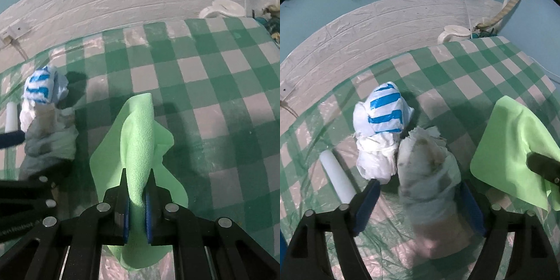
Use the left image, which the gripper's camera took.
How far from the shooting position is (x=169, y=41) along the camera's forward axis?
0.20m

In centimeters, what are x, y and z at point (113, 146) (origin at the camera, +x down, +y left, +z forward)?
(0.6, 2.3, 15.4)

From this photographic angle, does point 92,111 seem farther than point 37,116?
Yes

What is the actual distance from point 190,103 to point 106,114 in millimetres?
94

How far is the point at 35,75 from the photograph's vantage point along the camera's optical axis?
0.17 meters

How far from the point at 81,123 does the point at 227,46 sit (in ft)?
0.69

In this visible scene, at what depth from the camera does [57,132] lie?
15.9 cm

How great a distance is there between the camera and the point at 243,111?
15.8 centimetres

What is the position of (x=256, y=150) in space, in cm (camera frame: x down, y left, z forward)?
(1.2, -11.6, 14.3)

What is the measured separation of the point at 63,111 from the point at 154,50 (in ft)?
0.44

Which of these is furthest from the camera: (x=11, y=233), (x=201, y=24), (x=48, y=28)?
(x=48, y=28)

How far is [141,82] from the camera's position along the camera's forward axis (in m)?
0.20

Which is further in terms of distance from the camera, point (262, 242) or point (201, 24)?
point (201, 24)

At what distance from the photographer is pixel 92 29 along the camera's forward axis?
1.991ft

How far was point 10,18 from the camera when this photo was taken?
1.425 ft

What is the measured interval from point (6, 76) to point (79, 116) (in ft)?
0.63

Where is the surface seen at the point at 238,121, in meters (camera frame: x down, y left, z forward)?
(-0.018, -0.101, 0.157)

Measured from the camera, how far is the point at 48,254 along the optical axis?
0.05 metres

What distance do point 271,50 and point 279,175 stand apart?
0.16 meters

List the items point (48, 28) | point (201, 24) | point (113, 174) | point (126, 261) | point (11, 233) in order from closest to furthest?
1. point (11, 233)
2. point (126, 261)
3. point (113, 174)
4. point (201, 24)
5. point (48, 28)

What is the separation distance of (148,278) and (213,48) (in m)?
0.27

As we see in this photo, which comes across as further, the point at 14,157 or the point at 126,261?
the point at 14,157

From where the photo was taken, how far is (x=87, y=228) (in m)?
0.06
